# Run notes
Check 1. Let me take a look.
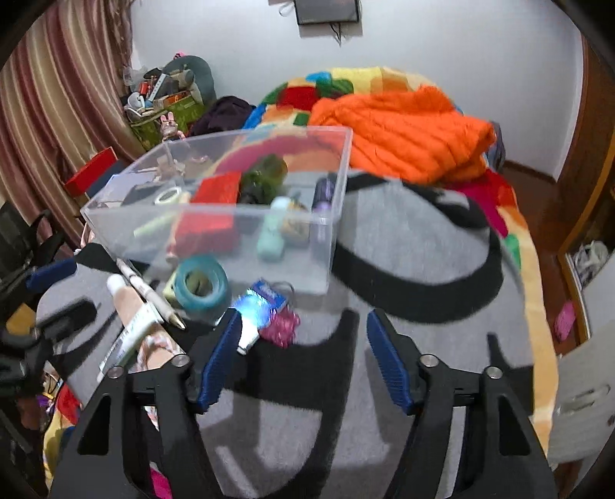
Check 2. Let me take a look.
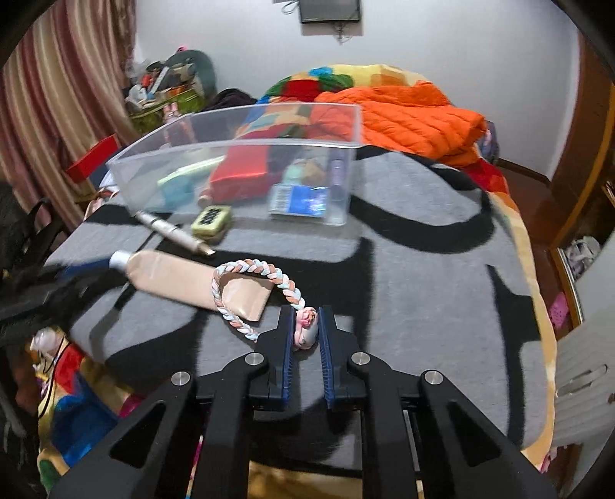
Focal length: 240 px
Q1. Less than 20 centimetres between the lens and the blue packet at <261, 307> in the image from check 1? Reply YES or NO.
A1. YES

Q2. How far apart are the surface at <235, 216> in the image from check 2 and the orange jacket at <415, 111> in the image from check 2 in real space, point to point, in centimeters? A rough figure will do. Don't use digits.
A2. Fifty-two centimetres

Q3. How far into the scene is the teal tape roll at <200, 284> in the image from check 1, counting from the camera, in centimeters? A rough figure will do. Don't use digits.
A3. Eighteen centimetres

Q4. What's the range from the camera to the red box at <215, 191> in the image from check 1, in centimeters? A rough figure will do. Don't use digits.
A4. Twenty-four centimetres

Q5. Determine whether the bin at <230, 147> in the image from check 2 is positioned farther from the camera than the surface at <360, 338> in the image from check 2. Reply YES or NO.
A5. YES

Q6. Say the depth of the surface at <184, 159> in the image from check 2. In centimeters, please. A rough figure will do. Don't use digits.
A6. Seventeen centimetres

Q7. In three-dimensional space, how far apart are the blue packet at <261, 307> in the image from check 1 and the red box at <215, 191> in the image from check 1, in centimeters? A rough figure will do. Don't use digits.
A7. Fifteen centimetres

